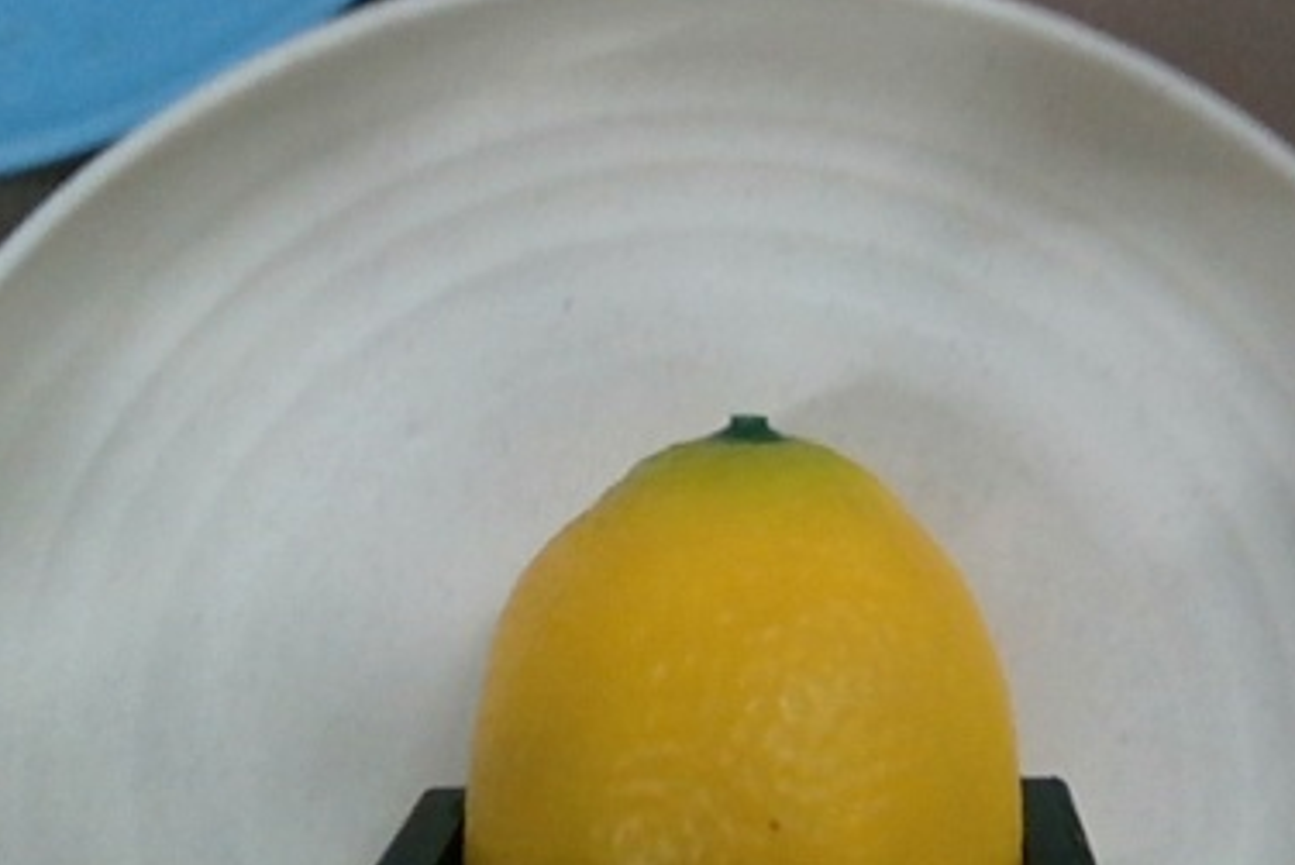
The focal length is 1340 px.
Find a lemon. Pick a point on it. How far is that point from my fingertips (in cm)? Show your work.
Where the fingertips would meet: at (744, 839), depth ~ 16.4 cm
Lemon: at (742, 832), depth ~ 12.1 cm
Forward = object depth - fingertip depth = 12.1 - 16.4 = -4.3 cm
Right of the fingertips ~ 0.3 cm
Down from the fingertips ~ -1.6 cm
Total distance = sqrt(forward**2 + right**2 + down**2) = sqrt((-4.3)**2 + 0.3**2 + (-1.6)**2) = 4.6 cm
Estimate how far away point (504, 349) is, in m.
0.170
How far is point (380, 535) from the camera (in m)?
0.173
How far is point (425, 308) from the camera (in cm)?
16.7
